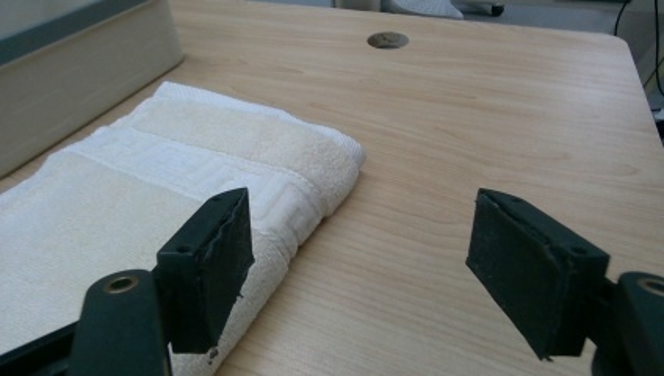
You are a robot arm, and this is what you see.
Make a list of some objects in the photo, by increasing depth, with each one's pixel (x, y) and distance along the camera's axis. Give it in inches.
- white folded towel: [104, 204]; 7.1 in
- gray plastic box: [61, 72]; 11.0 in

